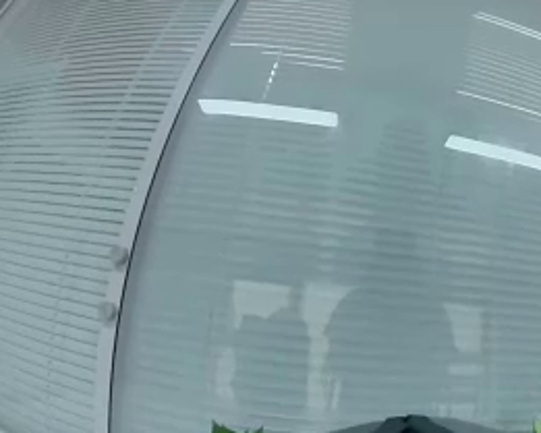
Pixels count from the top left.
Is the separation between the point at (459, 156) and the camera under 80 cm? (Y/N)
=> Y
Is the separation between the point at (328, 347) and the camera under 100 cm? (Y/N)
=> Y
Is the separation between the point at (415, 359) and the camera under 30 cm? (Y/N)
=> N
Is the separation between the point at (479, 249) and the camera under 60 cm? (Y/N)
=> Y
Is the separation between the point at (380, 110) and the camera under 30 cm? (Y/N)
=> N
